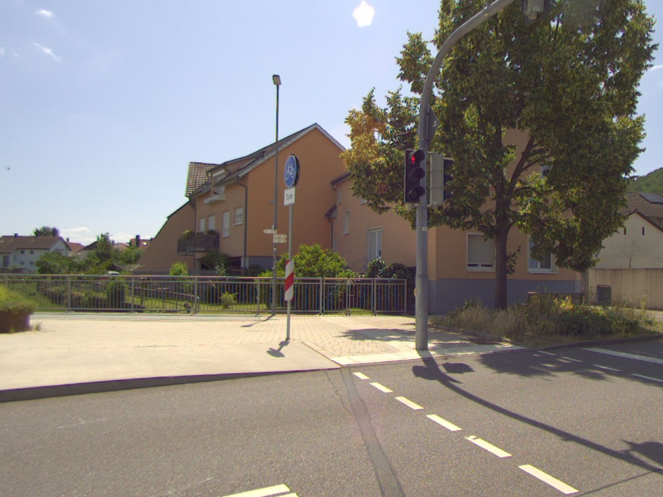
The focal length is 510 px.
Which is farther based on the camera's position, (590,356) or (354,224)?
(354,224)

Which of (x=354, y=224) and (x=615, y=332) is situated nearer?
(x=615, y=332)

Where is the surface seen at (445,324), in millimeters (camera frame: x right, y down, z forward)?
(2750, 1765, 12068)

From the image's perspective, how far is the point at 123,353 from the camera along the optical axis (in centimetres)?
748

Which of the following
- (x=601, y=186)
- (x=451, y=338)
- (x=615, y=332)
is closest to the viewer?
(x=451, y=338)

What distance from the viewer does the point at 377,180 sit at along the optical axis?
41.8ft

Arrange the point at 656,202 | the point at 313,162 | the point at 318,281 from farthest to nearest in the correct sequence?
the point at 656,202 → the point at 313,162 → the point at 318,281

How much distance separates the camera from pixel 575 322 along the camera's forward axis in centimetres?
1104

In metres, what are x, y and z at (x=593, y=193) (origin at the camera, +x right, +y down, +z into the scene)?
(6.38, -1.29, 11.93)

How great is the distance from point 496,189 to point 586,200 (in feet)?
7.37

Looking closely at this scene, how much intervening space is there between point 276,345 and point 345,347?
1.20m

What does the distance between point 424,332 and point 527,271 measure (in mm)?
11088

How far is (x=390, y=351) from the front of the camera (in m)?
8.30

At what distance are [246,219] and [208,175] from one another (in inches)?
300

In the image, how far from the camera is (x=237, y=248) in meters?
31.2

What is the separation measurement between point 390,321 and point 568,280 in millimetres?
10670

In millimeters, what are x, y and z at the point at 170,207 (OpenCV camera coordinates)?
(-14188, -3417, 47345)

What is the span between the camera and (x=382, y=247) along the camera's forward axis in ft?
78.2

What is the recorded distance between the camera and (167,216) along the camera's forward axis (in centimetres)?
4748

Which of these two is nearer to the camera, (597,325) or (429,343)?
(429,343)

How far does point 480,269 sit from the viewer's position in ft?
64.6

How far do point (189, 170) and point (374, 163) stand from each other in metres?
31.8

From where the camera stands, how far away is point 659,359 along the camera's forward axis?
26.0 ft
